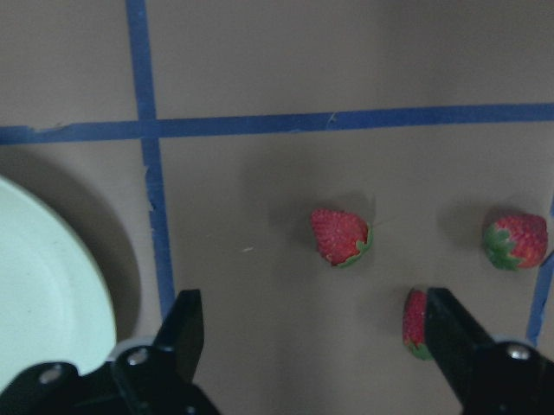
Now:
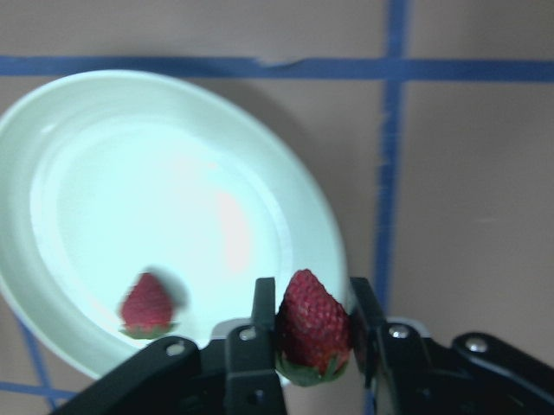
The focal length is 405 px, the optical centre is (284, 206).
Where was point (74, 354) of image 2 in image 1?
out of view
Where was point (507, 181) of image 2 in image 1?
[259, 214]
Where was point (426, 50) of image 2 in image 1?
[169, 114]
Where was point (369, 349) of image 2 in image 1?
on the gripper
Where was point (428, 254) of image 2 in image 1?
[211, 282]
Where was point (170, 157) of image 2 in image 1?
out of view
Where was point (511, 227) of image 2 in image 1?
[272, 252]
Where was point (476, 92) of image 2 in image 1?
[216, 144]
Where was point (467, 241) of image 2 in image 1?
[240, 267]
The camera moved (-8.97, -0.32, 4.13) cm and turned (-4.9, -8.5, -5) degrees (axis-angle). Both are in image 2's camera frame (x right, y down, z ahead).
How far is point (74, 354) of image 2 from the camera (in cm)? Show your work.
Same point in image 1: out of view, so can't triangulate
Depth by eye: about 25.6 cm
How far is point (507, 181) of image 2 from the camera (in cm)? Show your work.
Same point in image 1: (259, 214)
Lens distortion: small
Corrected for the turn = (259, 214) rotated by (4.9, 8.5, 5) degrees = (320, 180)
Disparity in x = 320 - 507 = -187 px
Pixels from centre = 320 - 284 = 36 px
Depth = (focal length * move right - pixels from centre * move ahead) / disparity = (405 * (-8.97) - 36 * 4.13) / (-187) = (-3632.85 - 148.68) / (-187) = -3781.53 / (-187) = 20.2 cm
